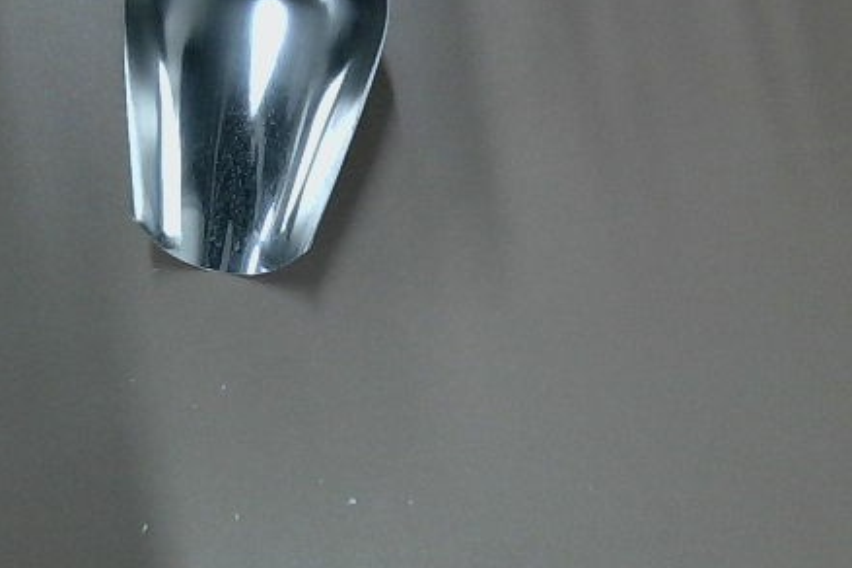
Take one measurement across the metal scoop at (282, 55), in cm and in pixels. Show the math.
Real span ~ 9.4 cm
Edge pixels: (125, 50), (378, 59)
Span in pixels = sqrt((378 - 125)**2 + (59 - 50)**2) = 253 px
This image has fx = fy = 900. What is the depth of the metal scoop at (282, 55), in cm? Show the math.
Distance from the camera = focal length * real span / span in pixels = 900 * 9.4 / 253 = 33.4 cm
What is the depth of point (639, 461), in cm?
36.3
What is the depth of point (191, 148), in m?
0.34
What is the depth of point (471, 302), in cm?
36.3
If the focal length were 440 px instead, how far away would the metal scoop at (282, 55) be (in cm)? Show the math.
Distance from the camera = focal length * real span / span in pixels = 440 * 9.4 / 253 = 16.3 cm
